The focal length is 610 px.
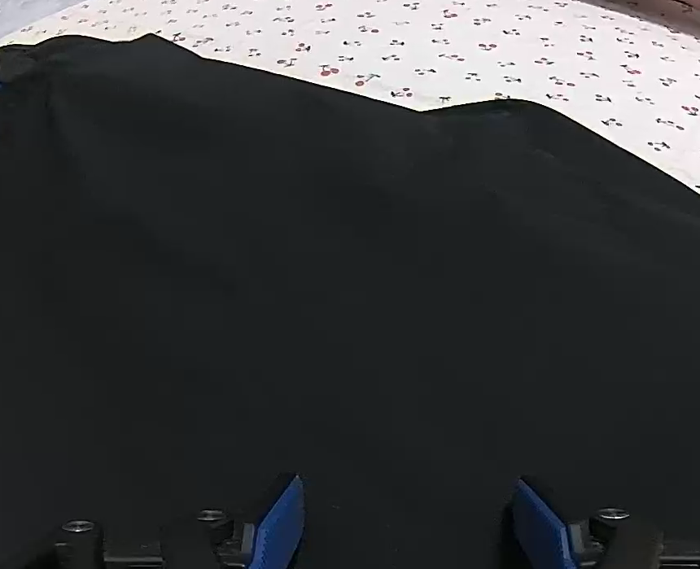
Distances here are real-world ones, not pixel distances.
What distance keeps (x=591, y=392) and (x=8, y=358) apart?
180 millimetres

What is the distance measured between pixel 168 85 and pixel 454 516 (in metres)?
0.24

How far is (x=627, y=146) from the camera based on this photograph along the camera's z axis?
30.4cm

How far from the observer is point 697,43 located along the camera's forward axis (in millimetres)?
436

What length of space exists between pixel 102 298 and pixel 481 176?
16.0 cm

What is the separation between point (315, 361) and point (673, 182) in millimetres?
196

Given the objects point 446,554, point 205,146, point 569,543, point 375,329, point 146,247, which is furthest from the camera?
point 205,146

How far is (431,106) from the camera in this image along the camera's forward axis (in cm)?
33.8

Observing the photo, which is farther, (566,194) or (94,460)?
(566,194)

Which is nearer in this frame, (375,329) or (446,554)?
(446,554)

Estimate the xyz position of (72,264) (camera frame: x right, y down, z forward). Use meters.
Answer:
(-0.100, -0.009, 0.201)

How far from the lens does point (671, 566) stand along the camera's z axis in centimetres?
7.7

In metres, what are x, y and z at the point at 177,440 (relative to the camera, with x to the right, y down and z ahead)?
(-0.047, 0.041, 0.153)

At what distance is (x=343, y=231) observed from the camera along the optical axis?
0.21 meters

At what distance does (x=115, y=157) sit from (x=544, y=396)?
19.4 cm

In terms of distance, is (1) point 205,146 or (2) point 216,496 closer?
(2) point 216,496

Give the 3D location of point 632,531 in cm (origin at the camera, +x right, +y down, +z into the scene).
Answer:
(4.4, 3.8, 8.1)

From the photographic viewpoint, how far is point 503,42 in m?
0.41

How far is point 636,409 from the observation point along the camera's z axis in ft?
0.50

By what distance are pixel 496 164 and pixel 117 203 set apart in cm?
16.1

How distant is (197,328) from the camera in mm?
181

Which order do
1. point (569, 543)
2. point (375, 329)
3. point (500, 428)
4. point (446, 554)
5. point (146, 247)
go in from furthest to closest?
1. point (146, 247)
2. point (375, 329)
3. point (500, 428)
4. point (446, 554)
5. point (569, 543)

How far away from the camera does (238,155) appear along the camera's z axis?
239 mm
